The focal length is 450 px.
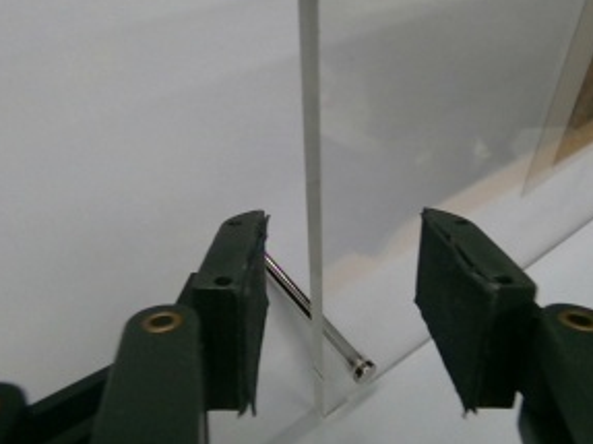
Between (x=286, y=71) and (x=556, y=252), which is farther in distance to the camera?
(x=286, y=71)

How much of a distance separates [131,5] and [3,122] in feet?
0.390

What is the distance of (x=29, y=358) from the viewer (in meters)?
0.139

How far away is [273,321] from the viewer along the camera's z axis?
0.155m

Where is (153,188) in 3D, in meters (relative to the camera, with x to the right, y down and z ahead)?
(-0.059, -0.014, 0.186)

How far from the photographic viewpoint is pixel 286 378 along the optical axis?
0.468 ft

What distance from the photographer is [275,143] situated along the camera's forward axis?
0.209 metres

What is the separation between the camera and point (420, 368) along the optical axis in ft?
0.487

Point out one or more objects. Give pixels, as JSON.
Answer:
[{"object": "metal pin", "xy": [300, 300]}]

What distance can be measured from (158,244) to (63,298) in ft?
0.121

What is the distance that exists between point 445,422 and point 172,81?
7.77 inches

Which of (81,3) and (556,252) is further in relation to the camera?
(81,3)

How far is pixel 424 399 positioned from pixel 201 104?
16.6 cm

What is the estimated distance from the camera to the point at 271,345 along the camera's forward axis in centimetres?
15.0

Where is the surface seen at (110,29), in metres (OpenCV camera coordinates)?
(-0.107, -0.111, 0.255)

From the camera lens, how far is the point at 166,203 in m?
0.182

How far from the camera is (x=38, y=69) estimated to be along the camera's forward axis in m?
0.227

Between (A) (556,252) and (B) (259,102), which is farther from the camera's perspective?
(B) (259,102)
